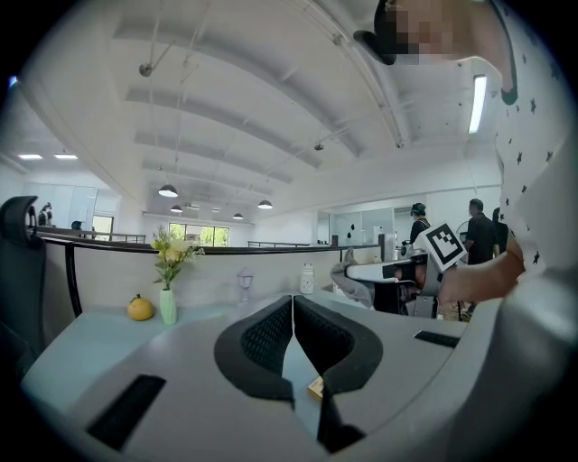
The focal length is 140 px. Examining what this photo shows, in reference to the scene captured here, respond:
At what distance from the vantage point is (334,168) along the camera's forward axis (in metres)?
4.145

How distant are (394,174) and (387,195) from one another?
58.7 centimetres

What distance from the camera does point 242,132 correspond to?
2.735 meters

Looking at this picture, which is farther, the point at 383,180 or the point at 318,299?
the point at 383,180

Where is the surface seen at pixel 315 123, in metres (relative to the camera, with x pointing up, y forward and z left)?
(2.283, 2.494, -0.564)

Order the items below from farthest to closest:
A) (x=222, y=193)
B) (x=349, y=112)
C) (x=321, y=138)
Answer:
1. (x=222, y=193)
2. (x=321, y=138)
3. (x=349, y=112)

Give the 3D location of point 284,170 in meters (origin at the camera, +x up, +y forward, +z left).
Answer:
(2.187, 4.871, 0.174)

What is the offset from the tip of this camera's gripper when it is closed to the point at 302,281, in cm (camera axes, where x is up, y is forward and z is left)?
(-26.0, 66.1, -6.6)

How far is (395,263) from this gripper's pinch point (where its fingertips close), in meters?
0.151

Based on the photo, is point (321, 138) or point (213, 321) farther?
point (321, 138)

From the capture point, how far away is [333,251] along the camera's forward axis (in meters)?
1.202

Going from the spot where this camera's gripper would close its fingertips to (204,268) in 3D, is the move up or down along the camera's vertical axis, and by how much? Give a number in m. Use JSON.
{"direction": "down", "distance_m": 0.127}

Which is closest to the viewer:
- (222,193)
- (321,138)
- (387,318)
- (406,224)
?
(387,318)

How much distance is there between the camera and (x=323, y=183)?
4567 millimetres

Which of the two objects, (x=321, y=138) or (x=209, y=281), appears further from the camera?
(x=321, y=138)

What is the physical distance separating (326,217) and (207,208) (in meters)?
5.067

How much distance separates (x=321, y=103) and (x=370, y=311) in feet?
10.585

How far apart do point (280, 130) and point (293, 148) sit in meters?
0.823

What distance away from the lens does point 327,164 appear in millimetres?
4330

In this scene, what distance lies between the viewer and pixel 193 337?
300 millimetres

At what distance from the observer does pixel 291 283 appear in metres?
0.848

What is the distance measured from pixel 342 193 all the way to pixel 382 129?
212.2 centimetres

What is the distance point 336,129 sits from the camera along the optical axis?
267.9 cm

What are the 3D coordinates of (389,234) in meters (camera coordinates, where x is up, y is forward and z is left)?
(-0.213, 4.190, -3.546)

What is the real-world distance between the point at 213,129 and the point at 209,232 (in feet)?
12.635

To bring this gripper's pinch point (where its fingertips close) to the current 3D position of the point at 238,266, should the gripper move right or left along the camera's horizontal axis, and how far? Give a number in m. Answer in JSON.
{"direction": "left", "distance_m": 0.261}

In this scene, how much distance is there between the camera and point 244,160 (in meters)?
4.199
